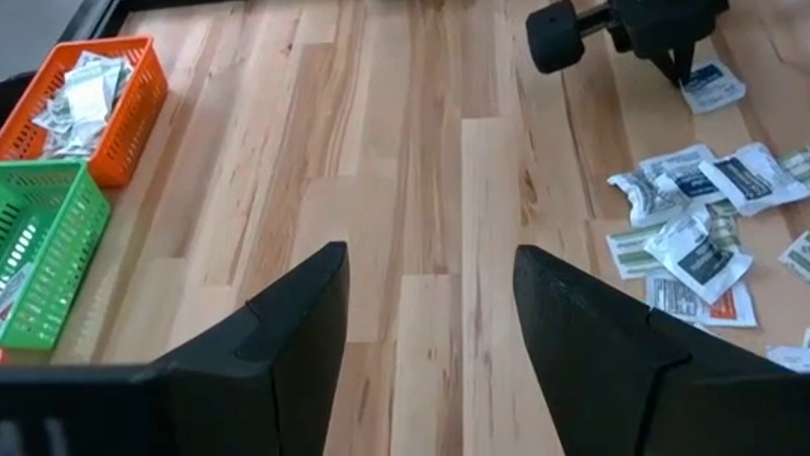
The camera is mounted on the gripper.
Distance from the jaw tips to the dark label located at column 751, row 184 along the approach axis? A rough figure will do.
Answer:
Approximately 22cm.
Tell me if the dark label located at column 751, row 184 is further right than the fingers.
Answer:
Yep
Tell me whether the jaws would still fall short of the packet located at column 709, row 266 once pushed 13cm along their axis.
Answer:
Yep
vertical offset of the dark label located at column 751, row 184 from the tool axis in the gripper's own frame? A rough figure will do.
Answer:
Shift 6cm down.
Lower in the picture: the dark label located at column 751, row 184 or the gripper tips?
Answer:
In the picture, the gripper tips appear lower than the dark label located at column 751, row 184.
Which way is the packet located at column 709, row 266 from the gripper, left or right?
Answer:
I'm going with right.
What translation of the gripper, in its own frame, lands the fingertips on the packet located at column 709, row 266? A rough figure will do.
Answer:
You'd move 19cm right, 10cm down and 18cm forward.
